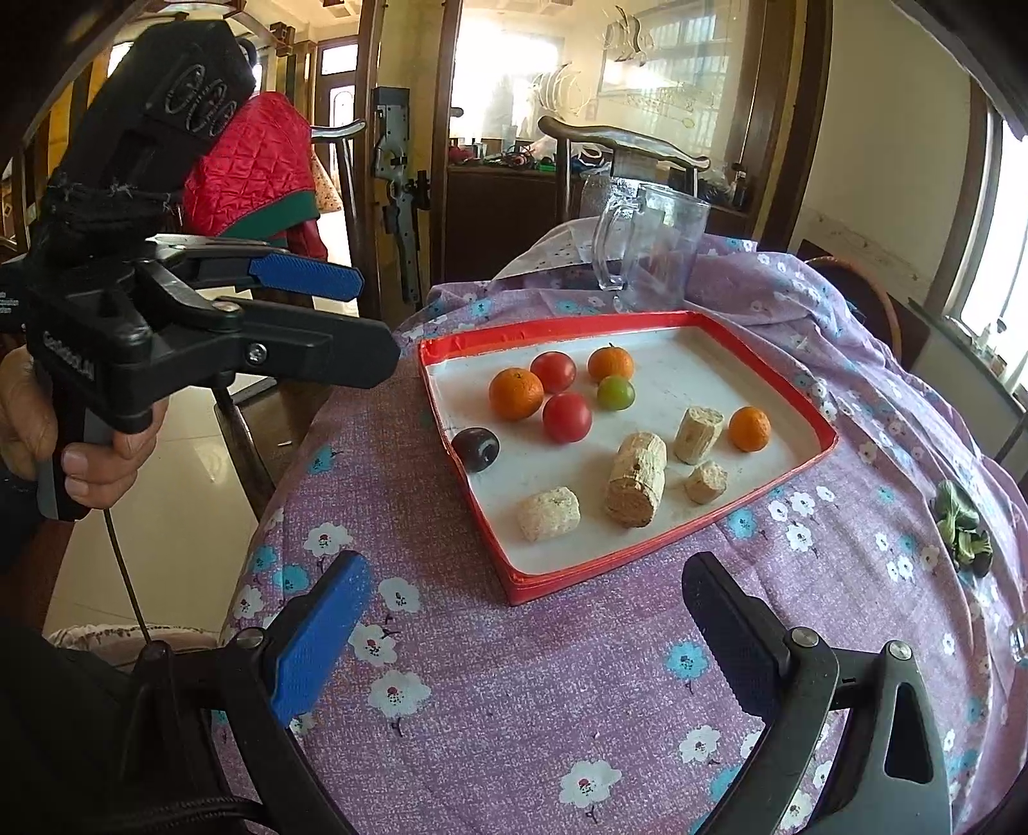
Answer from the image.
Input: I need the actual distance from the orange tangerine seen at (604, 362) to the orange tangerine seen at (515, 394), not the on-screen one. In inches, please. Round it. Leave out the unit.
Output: 3
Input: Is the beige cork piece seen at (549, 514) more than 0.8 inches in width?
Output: yes
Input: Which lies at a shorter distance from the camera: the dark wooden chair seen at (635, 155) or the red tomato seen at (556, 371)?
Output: red tomato
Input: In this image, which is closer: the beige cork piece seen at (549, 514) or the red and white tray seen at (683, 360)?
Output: beige cork piece
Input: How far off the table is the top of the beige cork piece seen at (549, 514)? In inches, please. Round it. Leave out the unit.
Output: 1
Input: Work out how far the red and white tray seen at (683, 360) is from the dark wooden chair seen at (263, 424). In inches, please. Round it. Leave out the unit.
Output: 28
